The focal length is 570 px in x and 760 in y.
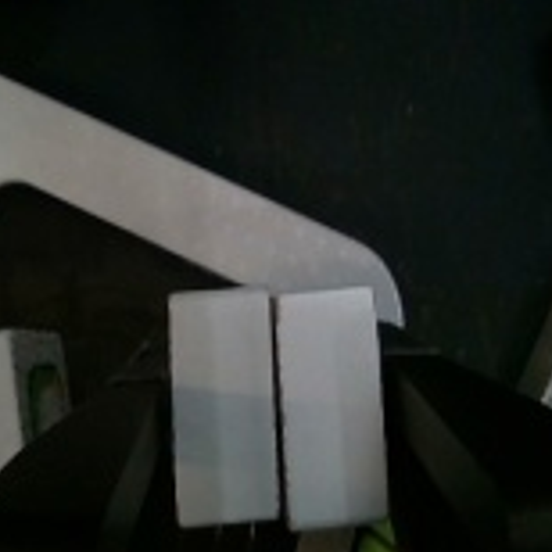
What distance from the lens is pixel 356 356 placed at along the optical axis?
0.113 meters

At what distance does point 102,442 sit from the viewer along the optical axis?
0.089 meters

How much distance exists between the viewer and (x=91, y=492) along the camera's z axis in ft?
0.252

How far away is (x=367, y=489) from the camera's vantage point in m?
0.108

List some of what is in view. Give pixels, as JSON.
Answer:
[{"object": "white plate", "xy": [102, 166]}]

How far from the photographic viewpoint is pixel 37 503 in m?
0.074

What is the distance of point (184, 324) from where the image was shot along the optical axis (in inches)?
4.40

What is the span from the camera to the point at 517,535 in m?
0.073

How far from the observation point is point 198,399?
10.9cm
